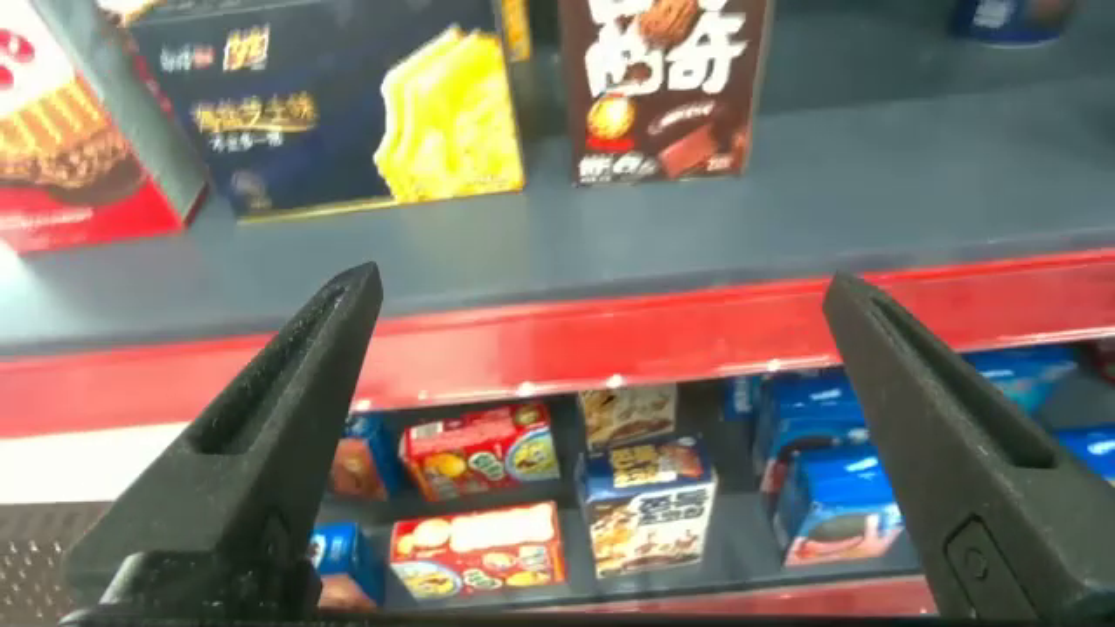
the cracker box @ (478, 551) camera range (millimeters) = 524
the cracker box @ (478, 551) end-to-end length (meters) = 0.16
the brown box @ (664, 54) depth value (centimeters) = 26
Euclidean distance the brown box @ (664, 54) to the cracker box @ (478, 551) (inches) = 17
